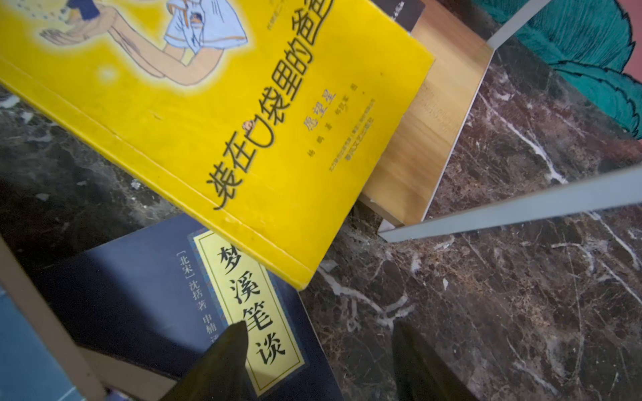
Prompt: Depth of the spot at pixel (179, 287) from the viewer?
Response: Roughly 0.125 m from the viewpoint.

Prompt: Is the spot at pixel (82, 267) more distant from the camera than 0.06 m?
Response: Yes

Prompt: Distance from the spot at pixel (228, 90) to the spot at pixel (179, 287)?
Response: I'd say 0.102 m.

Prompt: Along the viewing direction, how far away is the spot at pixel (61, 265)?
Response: Looks like 0.112 m.

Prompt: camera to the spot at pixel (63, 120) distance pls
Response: Close to 0.096 m.

